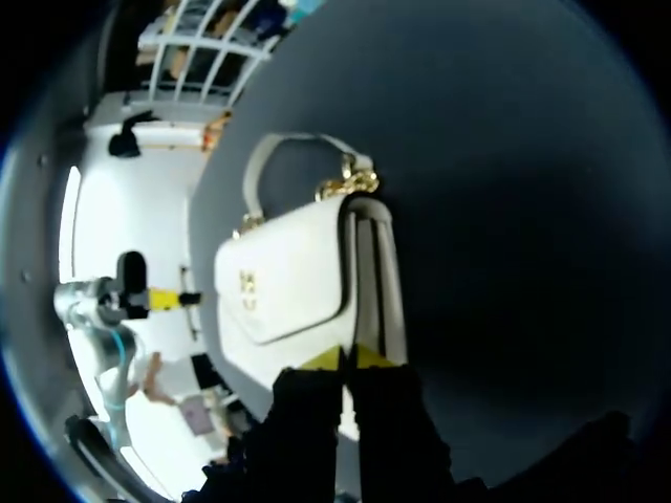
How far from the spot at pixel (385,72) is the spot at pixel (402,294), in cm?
15.1
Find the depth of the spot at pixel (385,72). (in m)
0.112
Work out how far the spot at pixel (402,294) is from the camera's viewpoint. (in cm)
12.6
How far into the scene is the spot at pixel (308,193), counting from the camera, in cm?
17.8
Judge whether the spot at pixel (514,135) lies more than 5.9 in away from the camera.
no
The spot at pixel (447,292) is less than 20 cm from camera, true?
yes
